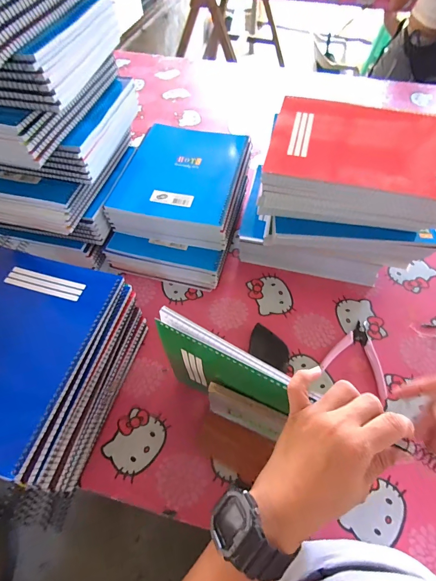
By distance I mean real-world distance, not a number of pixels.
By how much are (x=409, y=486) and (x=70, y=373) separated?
45.0 centimetres

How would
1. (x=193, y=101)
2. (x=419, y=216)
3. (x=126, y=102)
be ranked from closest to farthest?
(x=419, y=216) → (x=126, y=102) → (x=193, y=101)

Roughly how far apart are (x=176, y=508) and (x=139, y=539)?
0.871 m

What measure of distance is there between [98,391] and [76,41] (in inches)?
17.30

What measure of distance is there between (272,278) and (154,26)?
250.9cm

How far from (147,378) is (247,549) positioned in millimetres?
306

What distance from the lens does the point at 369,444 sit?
0.230 meters

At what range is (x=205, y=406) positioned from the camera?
45.7 cm

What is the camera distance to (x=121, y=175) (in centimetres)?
56.8

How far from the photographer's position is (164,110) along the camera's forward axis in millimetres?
896

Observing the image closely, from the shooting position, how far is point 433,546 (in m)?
0.381

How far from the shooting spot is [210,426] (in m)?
0.447

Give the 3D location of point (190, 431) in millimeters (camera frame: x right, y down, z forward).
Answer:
(-39, 200, 448)

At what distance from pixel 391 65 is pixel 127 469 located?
71.06 inches

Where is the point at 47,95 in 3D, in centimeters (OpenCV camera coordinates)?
(-19.6, -22.4, 36.3)

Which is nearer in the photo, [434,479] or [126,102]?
[434,479]

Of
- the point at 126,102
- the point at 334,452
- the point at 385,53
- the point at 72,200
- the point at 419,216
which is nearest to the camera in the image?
the point at 334,452

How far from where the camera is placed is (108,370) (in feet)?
1.422

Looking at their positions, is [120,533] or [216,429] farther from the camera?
[120,533]

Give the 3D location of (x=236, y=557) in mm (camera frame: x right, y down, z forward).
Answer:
(13, 183, 218)

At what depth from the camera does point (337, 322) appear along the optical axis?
0.538m

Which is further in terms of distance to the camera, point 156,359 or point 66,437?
point 156,359

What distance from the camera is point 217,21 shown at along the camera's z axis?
1.775m
